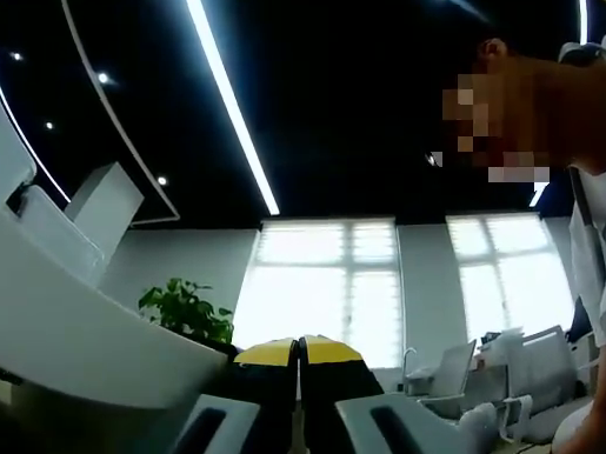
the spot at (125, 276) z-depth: 314 cm
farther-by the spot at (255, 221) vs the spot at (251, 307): 78 cm
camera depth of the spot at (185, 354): 6 cm
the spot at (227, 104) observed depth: 187 cm
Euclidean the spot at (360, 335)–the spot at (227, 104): 247 cm
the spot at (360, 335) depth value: 224 cm
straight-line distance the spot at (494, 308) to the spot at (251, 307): 273 cm
